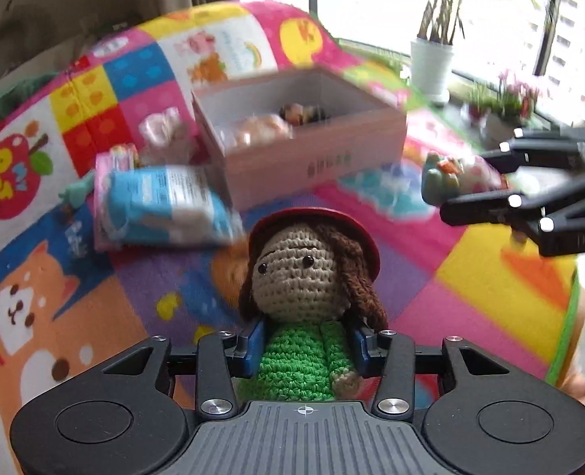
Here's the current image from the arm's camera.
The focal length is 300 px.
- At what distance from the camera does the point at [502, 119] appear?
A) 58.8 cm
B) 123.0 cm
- B)
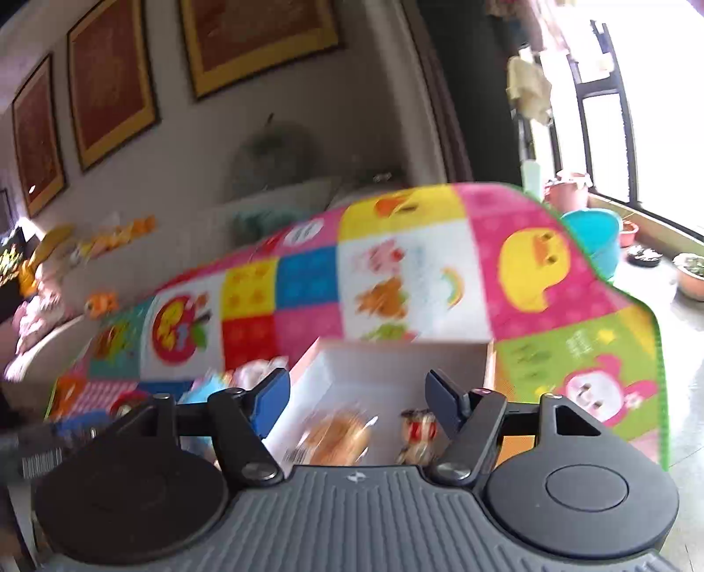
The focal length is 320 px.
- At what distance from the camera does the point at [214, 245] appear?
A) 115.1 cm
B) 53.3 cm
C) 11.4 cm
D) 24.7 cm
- A)
